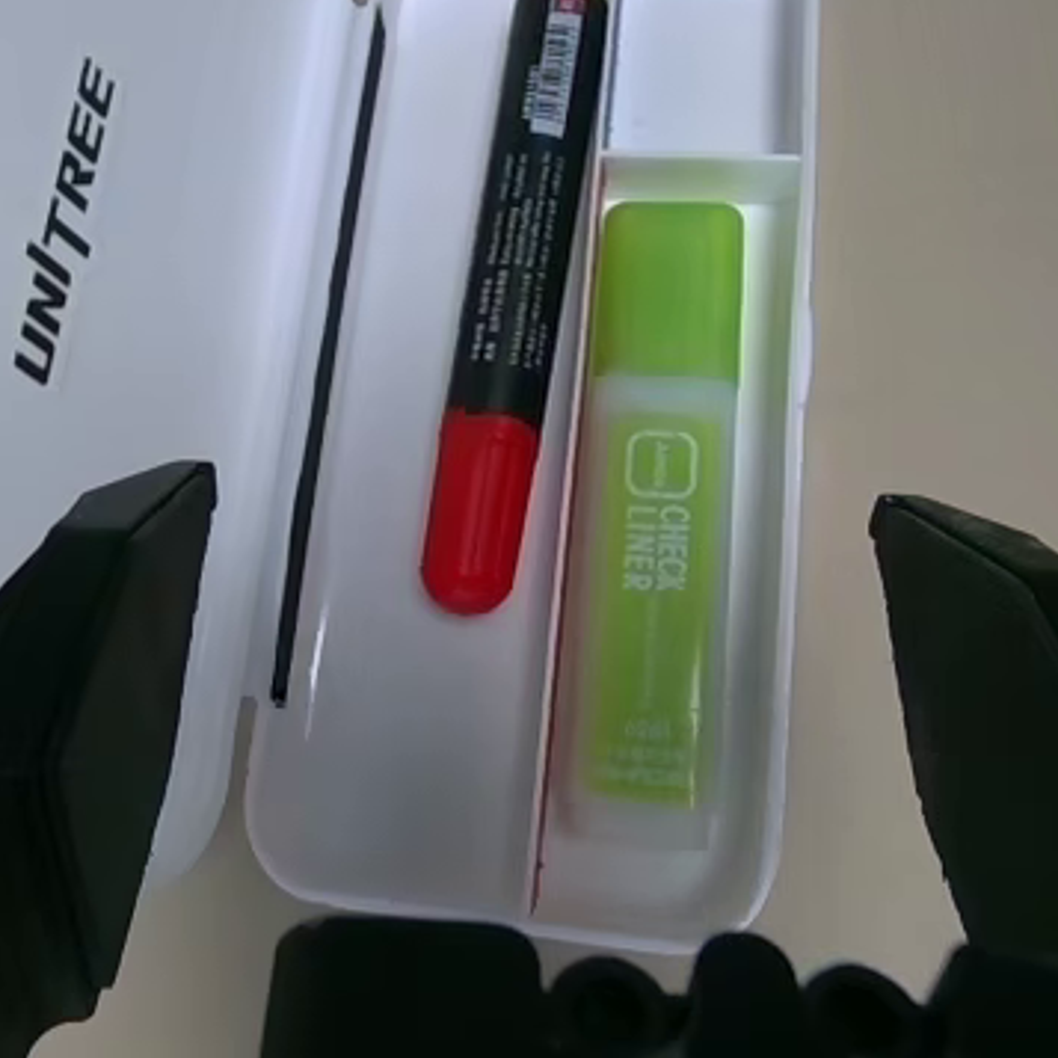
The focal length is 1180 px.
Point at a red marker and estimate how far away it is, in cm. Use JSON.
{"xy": [555, 57], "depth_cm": 21.9}
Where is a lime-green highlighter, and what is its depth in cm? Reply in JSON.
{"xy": [647, 620], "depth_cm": 19.2}
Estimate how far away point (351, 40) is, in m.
0.233
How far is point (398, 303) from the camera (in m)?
0.222
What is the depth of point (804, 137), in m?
0.218
